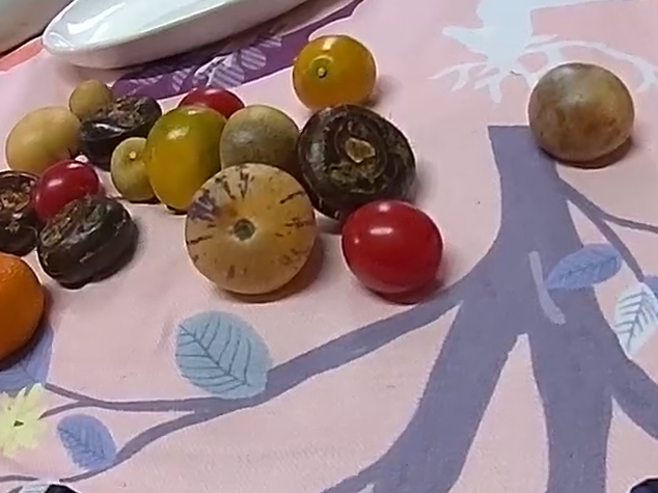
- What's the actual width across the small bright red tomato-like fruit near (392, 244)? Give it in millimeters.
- 30 millimeters
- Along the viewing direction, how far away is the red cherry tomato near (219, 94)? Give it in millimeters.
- 272 millimeters or so.
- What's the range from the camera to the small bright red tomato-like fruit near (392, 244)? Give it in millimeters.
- Maybe 185 millimeters.
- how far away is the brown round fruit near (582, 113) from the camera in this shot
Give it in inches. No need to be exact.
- About 8 inches from the camera.
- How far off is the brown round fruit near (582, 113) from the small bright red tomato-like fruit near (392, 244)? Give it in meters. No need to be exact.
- That's roughly 0.09 meters.
